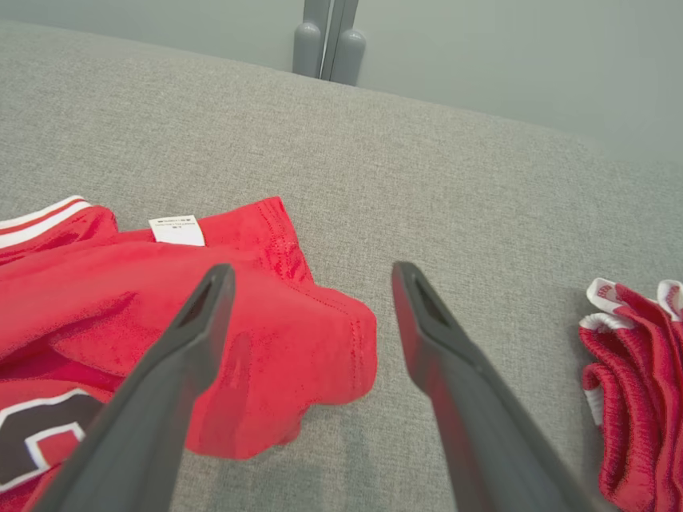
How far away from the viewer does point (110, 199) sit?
9.4 in
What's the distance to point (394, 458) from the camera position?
8.3 in
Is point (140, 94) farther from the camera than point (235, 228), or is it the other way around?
Point (140, 94)
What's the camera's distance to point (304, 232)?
10.0 in
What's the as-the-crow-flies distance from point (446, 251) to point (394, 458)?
5.2 in
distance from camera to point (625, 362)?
9.3 in
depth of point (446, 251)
10.7 in
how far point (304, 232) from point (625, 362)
7.7 in
